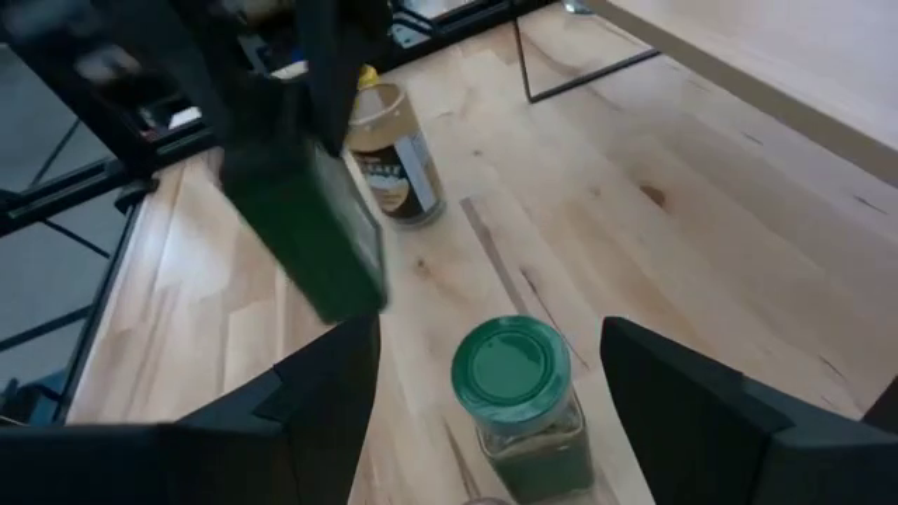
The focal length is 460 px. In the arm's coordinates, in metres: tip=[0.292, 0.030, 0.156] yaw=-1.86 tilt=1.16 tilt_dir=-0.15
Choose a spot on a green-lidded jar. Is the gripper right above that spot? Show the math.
Green-lidded jar: pixel (519, 400)
Where the gripper would land: (547, 450)
Error right in the picture ≈ -0.006 m
Error up in the picture ≈ 0.012 m
Picture right, in the arm's axes = (cos(yaw), sin(yaw)) = (cos(-1.86), sin(-1.86)) = (-0.285, -0.958)
Picture up, in the arm's axes = (-sin(yaw), cos(yaw)) = (0.958, -0.285)
Move = error right · picture right + error up · picture up = -0.006 · (-0.285, -0.958) + 0.012 · (0.958, -0.285) = (0.013, 0.002) m
New position = tip + move = (0.292, 0.030) + (0.013, 0.002) = (0.305, 0.032) m
Distance to move = √(0.013² + 0.002²) = 0.013 m
Lined up (within 0.02 m)? 0.013 < 0.02, so yes
